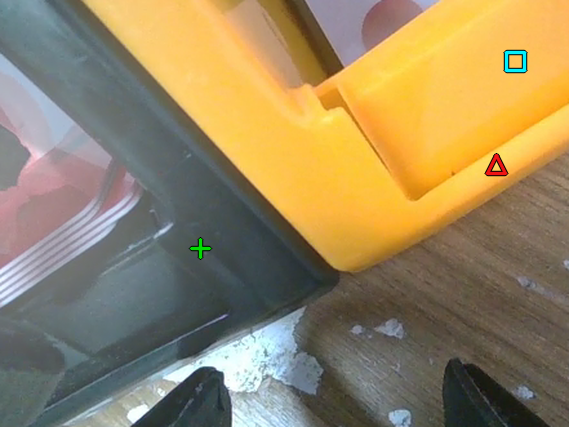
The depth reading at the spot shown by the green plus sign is 3 inches.
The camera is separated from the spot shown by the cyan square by 2 inches.
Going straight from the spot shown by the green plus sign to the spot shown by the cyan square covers 2 inches.
